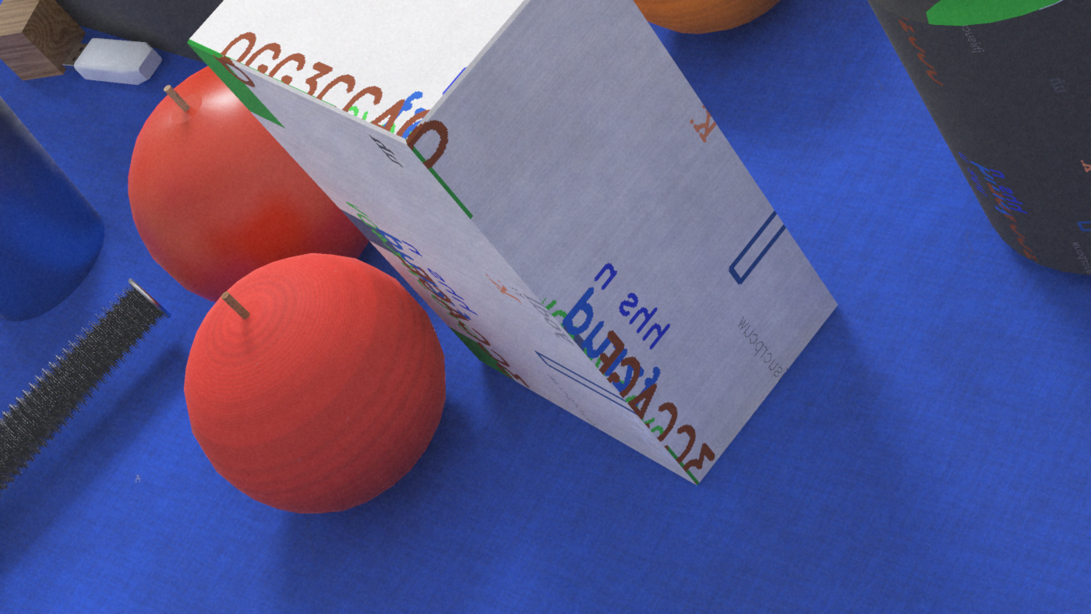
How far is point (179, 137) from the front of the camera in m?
0.61

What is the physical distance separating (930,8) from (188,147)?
0.26m

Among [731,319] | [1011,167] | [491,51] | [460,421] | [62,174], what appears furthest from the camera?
[62,174]

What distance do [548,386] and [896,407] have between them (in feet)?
0.33

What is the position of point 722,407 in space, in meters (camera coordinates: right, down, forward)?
(0.047, 0.027, 0.524)

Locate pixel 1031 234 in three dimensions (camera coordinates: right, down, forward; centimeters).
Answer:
(12.3, -1.8, 49.6)

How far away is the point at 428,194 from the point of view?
45.5 centimetres

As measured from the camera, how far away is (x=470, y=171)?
0.44 metres

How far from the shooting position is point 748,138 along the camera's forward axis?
1.963ft

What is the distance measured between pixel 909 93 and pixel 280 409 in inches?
8.09

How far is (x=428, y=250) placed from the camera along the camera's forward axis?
1.675 ft

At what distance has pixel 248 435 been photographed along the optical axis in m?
0.54

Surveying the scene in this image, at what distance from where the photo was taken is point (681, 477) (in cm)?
53.4

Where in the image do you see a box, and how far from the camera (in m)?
(542, 199), 0.459 m

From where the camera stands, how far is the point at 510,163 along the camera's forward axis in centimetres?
44.9

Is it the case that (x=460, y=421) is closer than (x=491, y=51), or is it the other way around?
(x=491, y=51)

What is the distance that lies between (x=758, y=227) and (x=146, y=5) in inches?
13.43

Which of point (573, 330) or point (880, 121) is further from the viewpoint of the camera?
point (880, 121)
